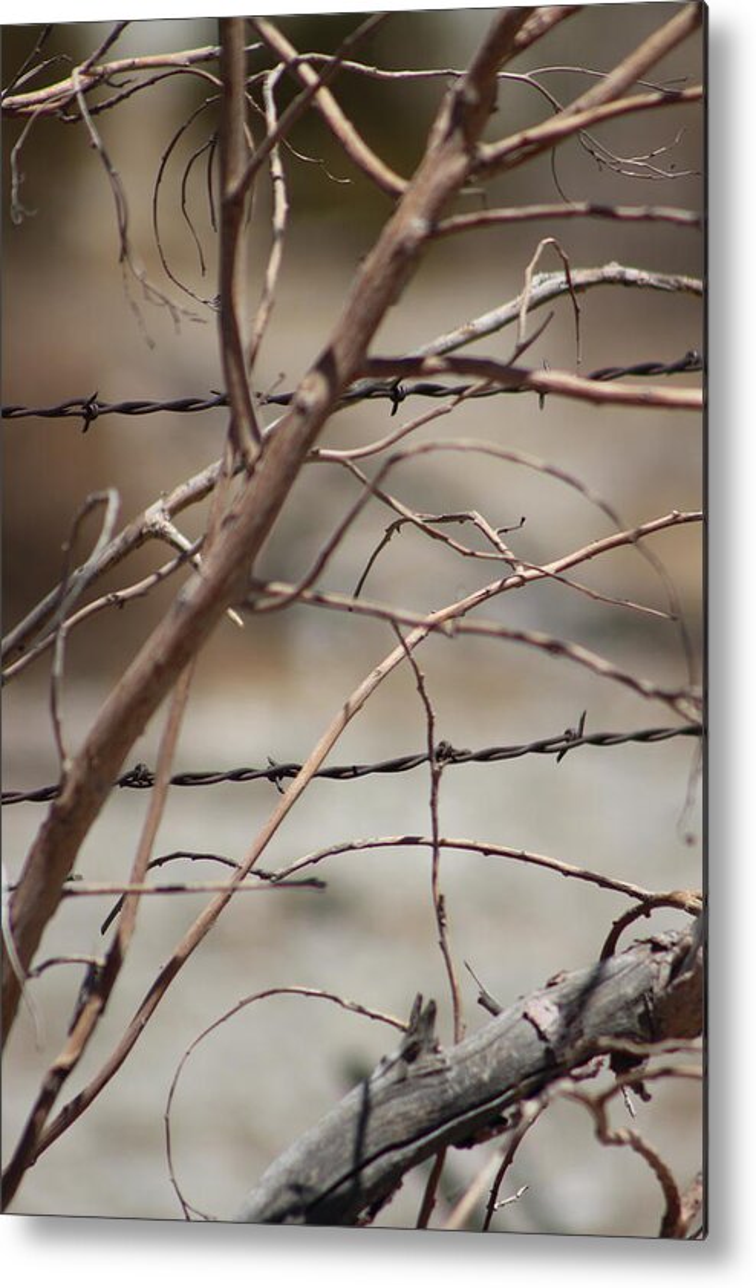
how far away is the driftwood piece from the camera in this shot
Give it in mm. Format: JSON

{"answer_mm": 878}

I want to know how far the thin brown stick @ (436, 871) is from the vertical branch @ (234, 239). Give it in mm. Format: JSON

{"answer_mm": 295}

does the camera sit more than 2000 mm from the thin brown stick @ (436, 871)
Format: JSON

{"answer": false}

Does the vertical branch @ (234, 239) or point (600, 438) sit farther from the camera? Format: JSON

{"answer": "point (600, 438)"}

Give the 3D distance separating point (600, 438) and the driftwood piece @ (478, 1082). Give it in mm. Format: JSON

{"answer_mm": 375}

Let me know whether point (637, 1010) is farther from the camera than 2000 mm. Format: JSON

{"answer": false}

